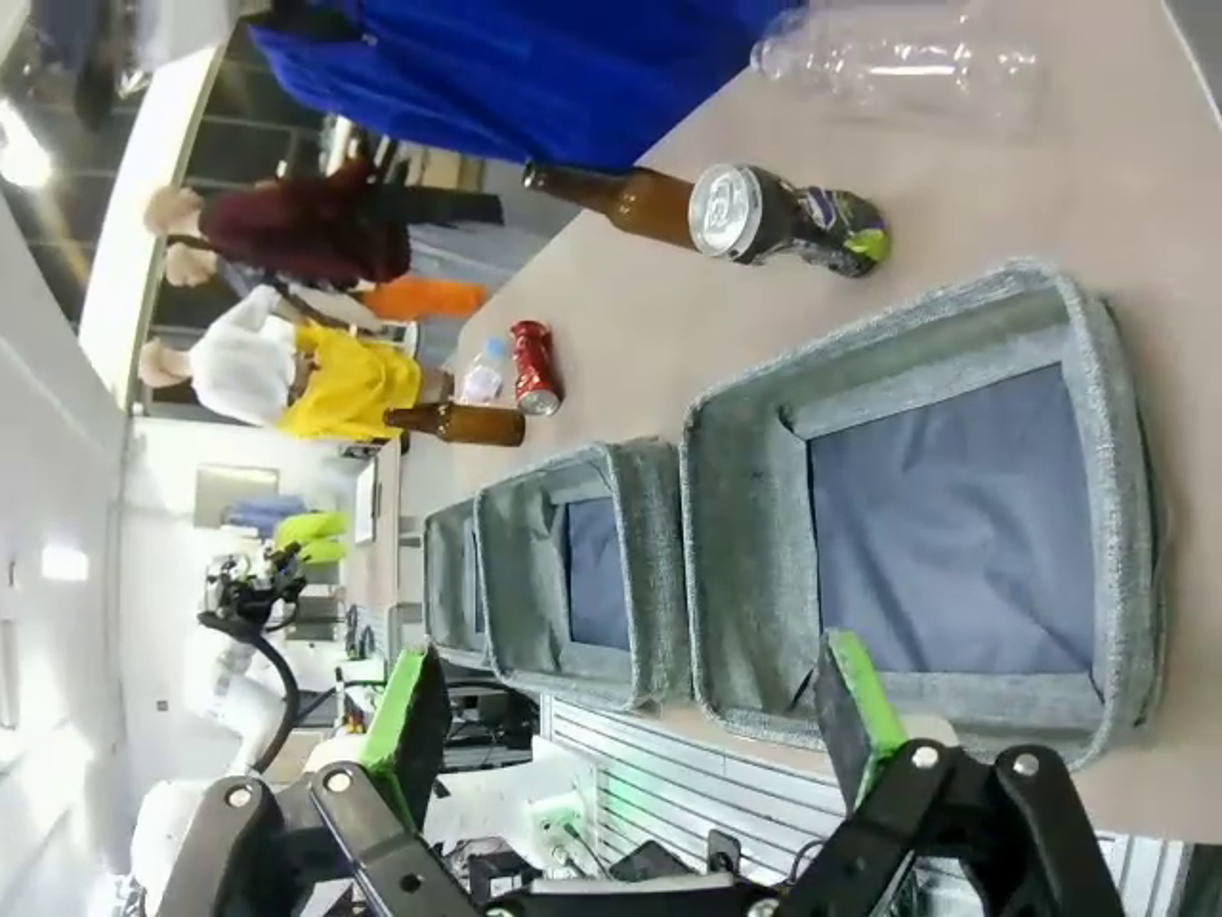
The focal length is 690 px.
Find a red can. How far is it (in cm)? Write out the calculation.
Location: (537, 390)
Endpoints: (533, 322), (540, 416)
Apparent size = √((540 − 533)² + (416 − 322)²) = 94 px
Actual size ≈ 12.5 cm
Depth = focal length × actual size ÷ apparent size = 690 × 12.5 ÷ 94 = 91.8 cm
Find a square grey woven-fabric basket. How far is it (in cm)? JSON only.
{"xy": [625, 478], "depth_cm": 53.5}
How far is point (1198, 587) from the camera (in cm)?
23.8
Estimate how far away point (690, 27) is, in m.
0.613
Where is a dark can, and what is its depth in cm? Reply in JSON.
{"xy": [749, 214], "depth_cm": 36.0}
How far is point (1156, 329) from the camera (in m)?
0.261
